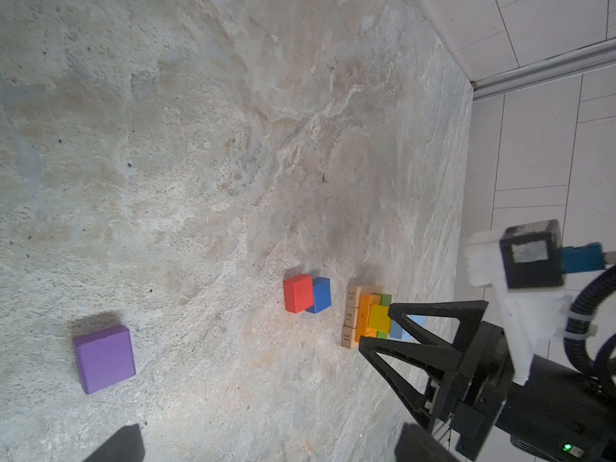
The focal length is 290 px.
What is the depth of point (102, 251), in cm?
18.7
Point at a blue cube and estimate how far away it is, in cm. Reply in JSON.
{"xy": [319, 283], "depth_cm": 31.7}
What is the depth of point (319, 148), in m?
0.322
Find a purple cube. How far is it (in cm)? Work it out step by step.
Pixel: (104, 349)
Endpoints: (98, 331), (113, 384)
Apparent size = √((113 − 98)² + (384 − 331)²) = 55 px
Physical size ≈ 3.2 cm
Distance from the camera = focal length × physical size / apparent size = 290 × 3.2 / 55 = 16.9 cm
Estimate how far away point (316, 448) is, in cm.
36.9
